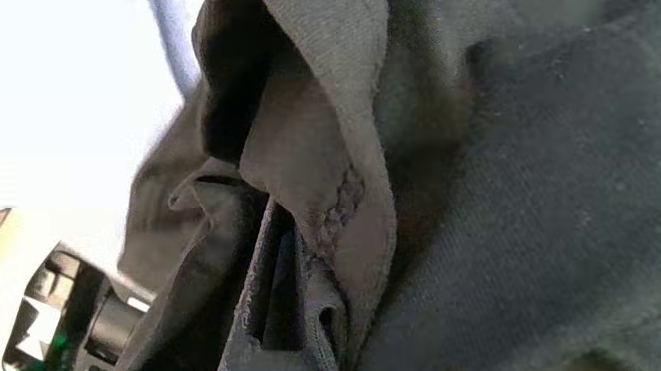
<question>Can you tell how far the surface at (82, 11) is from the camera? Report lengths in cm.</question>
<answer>27.3</answer>
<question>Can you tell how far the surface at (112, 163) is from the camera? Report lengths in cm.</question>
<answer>30.2</answer>
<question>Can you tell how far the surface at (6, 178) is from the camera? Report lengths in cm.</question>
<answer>31.9</answer>
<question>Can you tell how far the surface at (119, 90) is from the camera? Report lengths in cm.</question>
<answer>28.6</answer>
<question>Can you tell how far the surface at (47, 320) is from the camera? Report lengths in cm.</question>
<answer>75.7</answer>
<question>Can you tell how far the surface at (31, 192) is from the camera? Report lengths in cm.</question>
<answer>31.9</answer>
